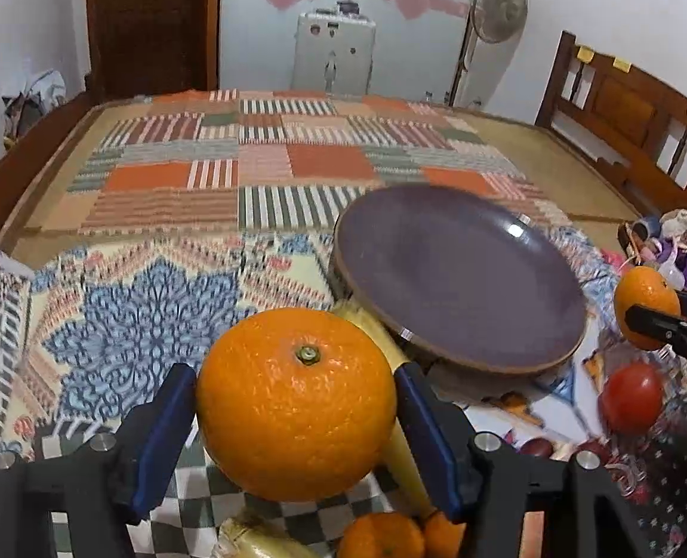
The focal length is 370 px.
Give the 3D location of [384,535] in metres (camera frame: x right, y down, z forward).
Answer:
(0.019, 0.097, 0.114)

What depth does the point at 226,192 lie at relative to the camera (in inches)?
25.38

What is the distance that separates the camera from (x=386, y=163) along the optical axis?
0.83 meters

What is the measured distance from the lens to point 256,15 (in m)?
1.56

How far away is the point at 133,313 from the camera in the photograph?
0.20 m

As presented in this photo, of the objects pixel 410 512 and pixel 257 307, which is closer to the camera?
pixel 410 512

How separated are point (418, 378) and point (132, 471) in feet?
0.28

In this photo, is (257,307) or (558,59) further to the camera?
(558,59)

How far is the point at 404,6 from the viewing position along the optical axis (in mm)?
1671

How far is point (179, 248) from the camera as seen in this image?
0.829ft

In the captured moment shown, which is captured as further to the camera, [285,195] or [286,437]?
[285,195]

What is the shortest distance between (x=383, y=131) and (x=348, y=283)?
34.85 inches

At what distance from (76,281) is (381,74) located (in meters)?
2.18

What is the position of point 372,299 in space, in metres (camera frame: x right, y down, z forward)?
(0.016, 0.012, 0.208)

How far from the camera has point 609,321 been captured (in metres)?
0.27

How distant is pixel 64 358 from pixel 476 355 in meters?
0.23

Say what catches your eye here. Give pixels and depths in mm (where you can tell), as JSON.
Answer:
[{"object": "red tomato", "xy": [632, 404]}, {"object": "patchwork bed", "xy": [289, 170], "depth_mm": 734}, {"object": "dark purple plate", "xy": [461, 283], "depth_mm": 255}]

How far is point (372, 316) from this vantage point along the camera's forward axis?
7.89 inches
